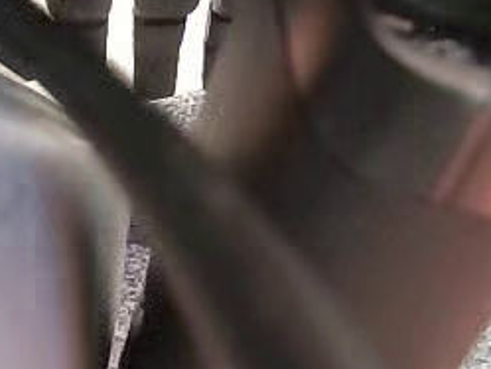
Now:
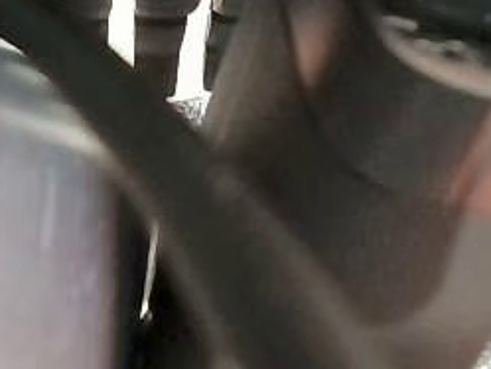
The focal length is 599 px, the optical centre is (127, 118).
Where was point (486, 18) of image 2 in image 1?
on the gripper
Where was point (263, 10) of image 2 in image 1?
on the gripper
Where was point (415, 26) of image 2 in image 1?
on the gripper
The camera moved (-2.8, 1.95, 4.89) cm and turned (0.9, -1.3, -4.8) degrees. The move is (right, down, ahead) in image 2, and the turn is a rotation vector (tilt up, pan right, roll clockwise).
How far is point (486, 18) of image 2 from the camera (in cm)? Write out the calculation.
Match in image 1: it moves with the camera, so can't triangulate
Estimated depth: about 6.0 cm
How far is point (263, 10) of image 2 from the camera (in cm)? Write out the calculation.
Match in image 1: it moves with the camera, so can't triangulate
Estimated depth: about 6.8 cm
